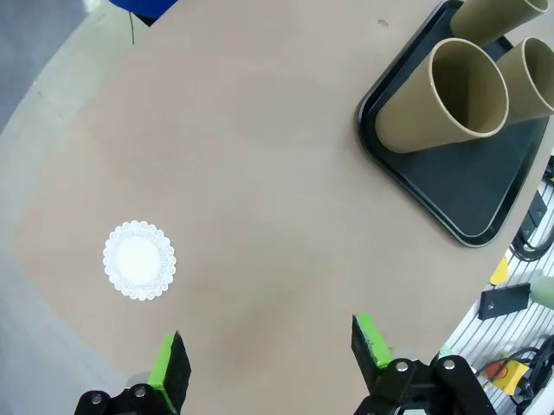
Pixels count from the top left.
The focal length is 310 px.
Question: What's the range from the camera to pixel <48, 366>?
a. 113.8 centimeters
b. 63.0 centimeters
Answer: a

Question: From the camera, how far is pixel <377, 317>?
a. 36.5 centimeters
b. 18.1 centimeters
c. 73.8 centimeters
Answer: a

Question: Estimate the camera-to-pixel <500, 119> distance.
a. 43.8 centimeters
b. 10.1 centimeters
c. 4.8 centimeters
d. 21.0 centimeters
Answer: d

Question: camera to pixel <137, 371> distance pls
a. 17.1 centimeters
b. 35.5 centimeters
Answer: b

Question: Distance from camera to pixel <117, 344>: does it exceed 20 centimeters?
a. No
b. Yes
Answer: b

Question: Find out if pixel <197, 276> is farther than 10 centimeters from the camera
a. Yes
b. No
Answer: a

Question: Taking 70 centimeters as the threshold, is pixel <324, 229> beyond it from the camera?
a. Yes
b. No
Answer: b

